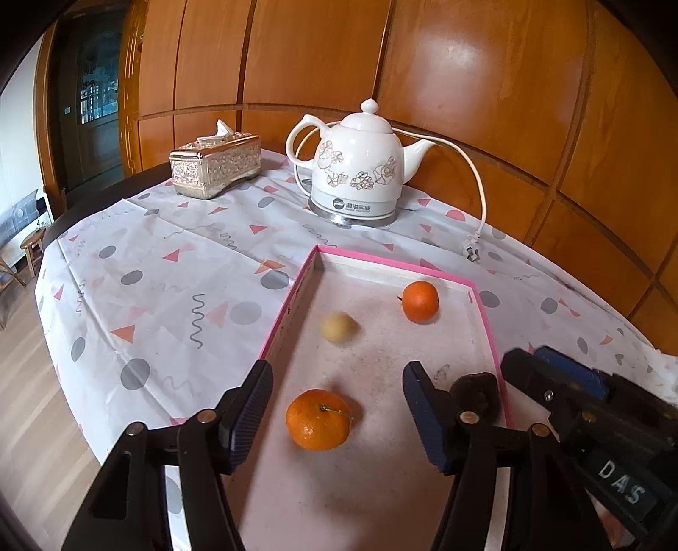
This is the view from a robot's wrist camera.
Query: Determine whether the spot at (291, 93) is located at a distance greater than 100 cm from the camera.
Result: no
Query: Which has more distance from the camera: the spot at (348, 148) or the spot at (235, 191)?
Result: the spot at (235, 191)
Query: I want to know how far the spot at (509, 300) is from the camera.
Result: 28.7 cm
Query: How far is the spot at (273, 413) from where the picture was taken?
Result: 16.2 cm
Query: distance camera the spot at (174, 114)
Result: 62.4 cm
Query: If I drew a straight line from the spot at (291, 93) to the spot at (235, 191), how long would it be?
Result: 28.0 cm
